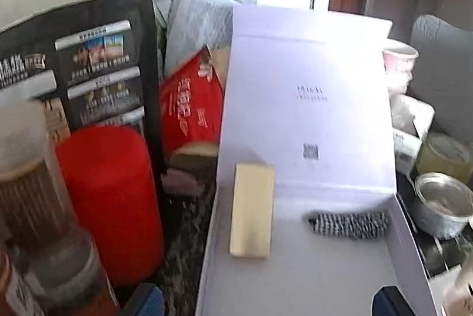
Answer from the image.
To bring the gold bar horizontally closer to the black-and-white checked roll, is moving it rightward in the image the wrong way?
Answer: no
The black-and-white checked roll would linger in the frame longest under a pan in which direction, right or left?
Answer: right
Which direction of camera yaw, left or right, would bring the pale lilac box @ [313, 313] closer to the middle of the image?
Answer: right
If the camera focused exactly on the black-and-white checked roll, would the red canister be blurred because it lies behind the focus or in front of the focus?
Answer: in front of the focus
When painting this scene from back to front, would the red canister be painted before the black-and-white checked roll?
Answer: no
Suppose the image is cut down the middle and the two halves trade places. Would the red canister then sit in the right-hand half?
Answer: yes
